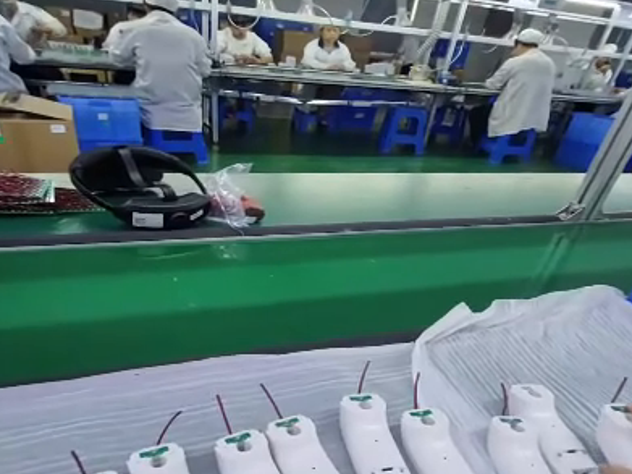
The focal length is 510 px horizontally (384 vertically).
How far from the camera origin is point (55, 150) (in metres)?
1.735

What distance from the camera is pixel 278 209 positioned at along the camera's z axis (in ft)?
15.141

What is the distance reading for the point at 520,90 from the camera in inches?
162.47

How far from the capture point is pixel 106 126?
266.2 centimetres

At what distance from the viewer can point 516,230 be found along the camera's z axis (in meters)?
0.954
